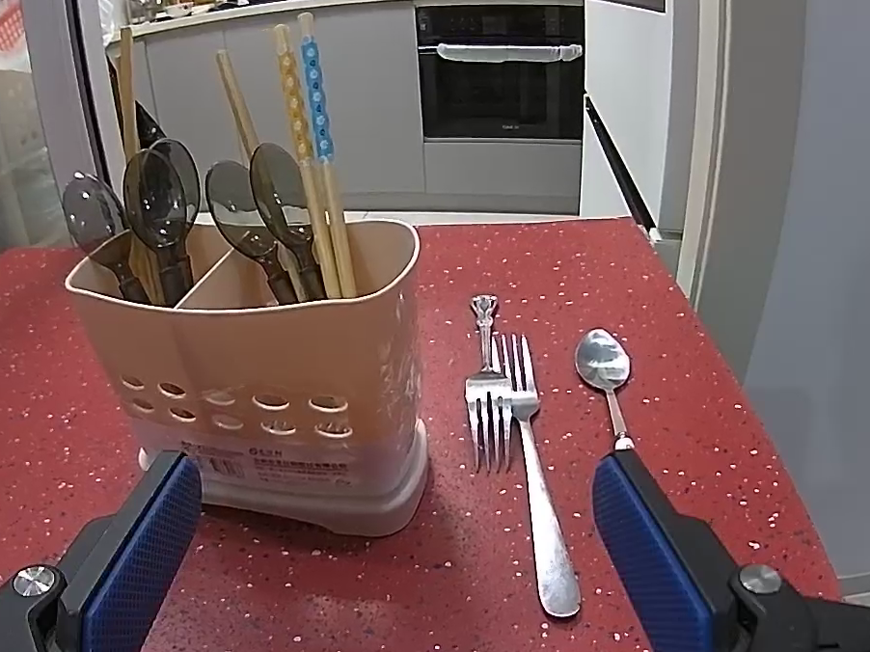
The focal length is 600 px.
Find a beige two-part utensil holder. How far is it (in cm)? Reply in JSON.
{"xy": [294, 404], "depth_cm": 23.7}
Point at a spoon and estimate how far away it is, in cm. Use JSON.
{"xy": [600, 357], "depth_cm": 36.3}
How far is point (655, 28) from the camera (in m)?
0.55
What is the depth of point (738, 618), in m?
0.06
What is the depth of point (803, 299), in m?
0.44
